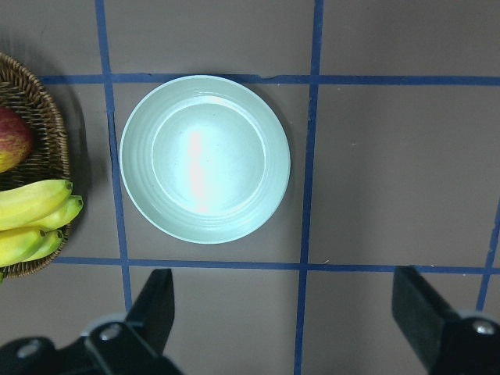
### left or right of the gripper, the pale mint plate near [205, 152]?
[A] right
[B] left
B

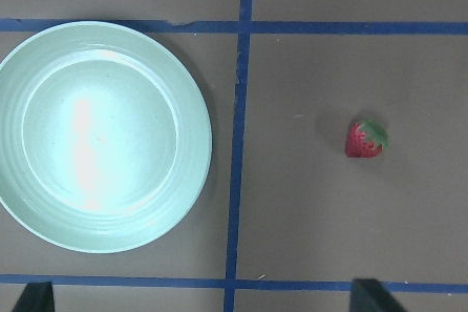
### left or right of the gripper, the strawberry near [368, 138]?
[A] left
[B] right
B

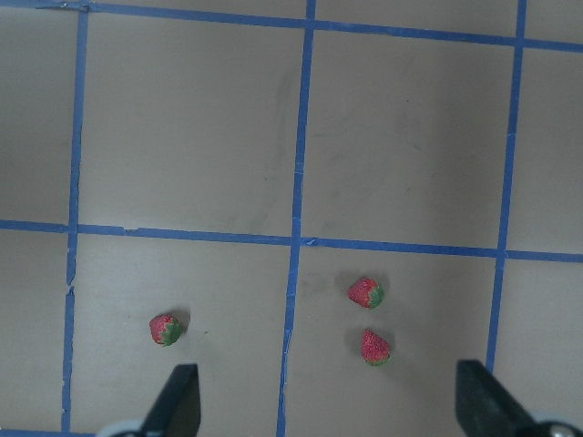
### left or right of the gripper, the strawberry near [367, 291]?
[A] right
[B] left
A

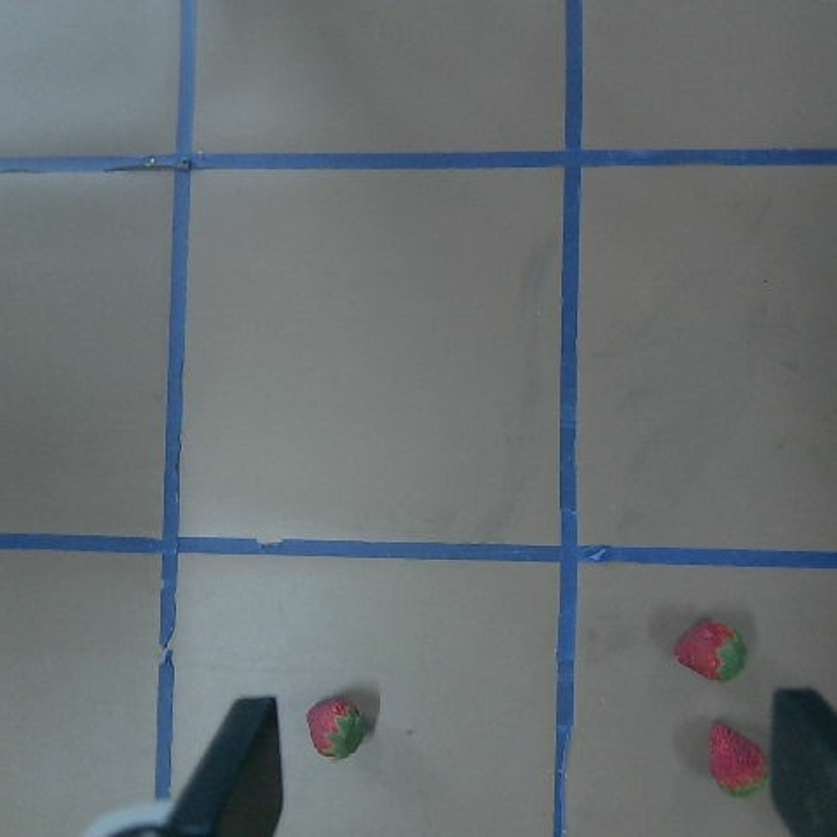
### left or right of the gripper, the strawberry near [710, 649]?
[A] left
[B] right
B

